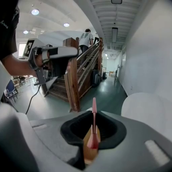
The spot at pixel (87, 93) is how far from the camera, in m? Number only.
1.85
From the camera, how far is the spot at pixel (97, 93), in m? Number only.
1.84
Tell me if the spot at pixel (52, 107) is nearer to the camera than 0.9 m. (Y/N)
N
